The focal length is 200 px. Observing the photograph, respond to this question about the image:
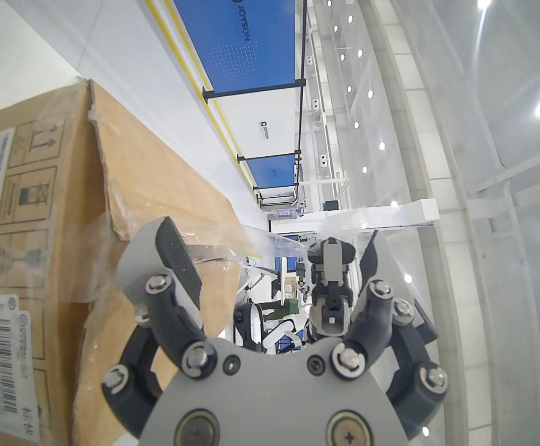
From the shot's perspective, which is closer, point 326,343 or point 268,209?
point 326,343

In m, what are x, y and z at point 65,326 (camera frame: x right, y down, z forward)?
(-0.114, 0.056, 0.101)

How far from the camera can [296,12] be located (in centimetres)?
160.7

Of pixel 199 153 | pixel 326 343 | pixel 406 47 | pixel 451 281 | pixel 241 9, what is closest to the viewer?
pixel 326 343

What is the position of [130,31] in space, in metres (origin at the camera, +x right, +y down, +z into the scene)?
(-0.896, -1.183, 1.133)

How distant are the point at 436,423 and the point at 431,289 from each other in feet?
11.83

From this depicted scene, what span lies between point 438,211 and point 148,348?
287.63 inches

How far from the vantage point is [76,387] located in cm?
10.1

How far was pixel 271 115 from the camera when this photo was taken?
2639 millimetres

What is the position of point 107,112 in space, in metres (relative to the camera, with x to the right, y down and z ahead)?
(-0.119, -0.079, 0.136)

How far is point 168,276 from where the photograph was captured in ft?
0.25

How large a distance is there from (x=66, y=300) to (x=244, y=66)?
2479mm

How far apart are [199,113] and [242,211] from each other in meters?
1.96

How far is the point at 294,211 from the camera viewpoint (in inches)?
256.37

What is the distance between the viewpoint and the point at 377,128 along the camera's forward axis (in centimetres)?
738.6

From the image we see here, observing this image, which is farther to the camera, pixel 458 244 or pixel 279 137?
pixel 458 244

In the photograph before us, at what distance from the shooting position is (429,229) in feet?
19.52

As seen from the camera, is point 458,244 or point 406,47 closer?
point 458,244

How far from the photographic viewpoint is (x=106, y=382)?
6.1cm

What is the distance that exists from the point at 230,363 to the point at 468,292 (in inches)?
268.08

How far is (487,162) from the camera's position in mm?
4267

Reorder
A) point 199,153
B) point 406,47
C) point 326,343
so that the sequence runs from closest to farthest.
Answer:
point 326,343, point 199,153, point 406,47
